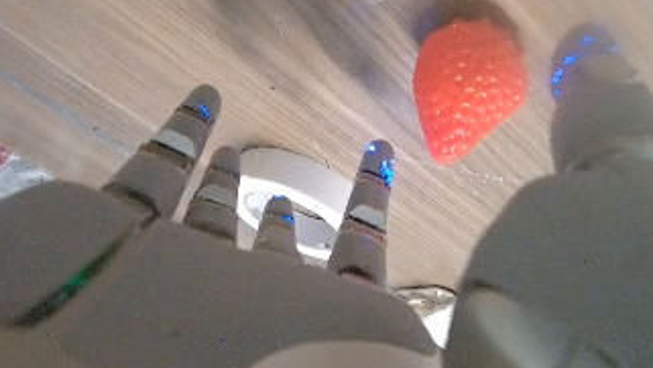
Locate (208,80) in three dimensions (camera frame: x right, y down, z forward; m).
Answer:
(-0.070, -0.058, 0.268)

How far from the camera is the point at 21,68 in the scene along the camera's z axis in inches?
14.15

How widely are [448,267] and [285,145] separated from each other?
6.31 inches

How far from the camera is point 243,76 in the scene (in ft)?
0.824

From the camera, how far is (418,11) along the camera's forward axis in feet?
0.559

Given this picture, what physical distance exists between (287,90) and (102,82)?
16.2 cm

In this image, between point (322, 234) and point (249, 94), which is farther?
point (322, 234)

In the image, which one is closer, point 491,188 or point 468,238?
point 491,188

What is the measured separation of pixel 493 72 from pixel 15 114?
1.617 feet

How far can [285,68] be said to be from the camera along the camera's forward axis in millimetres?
230

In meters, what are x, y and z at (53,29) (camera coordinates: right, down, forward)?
(-0.176, -0.093, 0.290)

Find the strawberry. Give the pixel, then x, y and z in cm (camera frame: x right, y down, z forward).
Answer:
(464, 86), at (4.5, -3.0, 14.6)

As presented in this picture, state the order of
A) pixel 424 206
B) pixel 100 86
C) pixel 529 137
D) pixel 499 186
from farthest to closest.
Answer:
pixel 100 86 → pixel 424 206 → pixel 499 186 → pixel 529 137

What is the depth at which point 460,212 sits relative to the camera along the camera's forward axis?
28.5 cm

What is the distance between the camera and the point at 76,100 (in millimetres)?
372

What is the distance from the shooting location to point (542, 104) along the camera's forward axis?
187 mm

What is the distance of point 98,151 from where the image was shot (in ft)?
1.498

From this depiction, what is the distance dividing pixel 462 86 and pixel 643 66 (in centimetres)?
6.6
